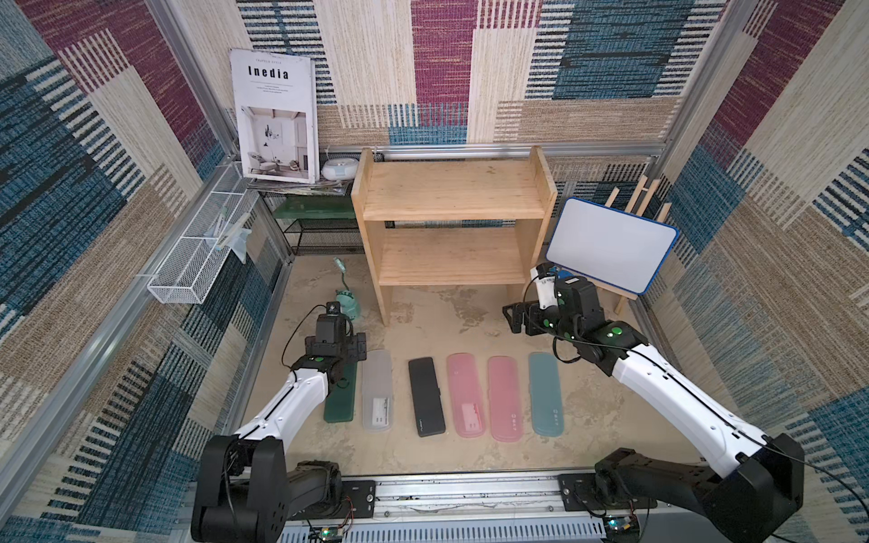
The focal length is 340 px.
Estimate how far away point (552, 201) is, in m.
0.68
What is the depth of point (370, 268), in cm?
82.1
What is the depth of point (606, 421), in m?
0.86
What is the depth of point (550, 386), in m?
0.91
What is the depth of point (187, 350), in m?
0.77
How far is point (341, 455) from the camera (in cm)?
81.4
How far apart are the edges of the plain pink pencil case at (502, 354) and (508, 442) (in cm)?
23.0
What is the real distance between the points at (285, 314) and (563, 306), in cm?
84.7
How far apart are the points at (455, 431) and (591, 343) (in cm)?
44.2
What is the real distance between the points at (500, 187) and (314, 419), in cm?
70.8
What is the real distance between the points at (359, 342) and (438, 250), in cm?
32.1
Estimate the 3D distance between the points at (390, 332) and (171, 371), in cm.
52.0
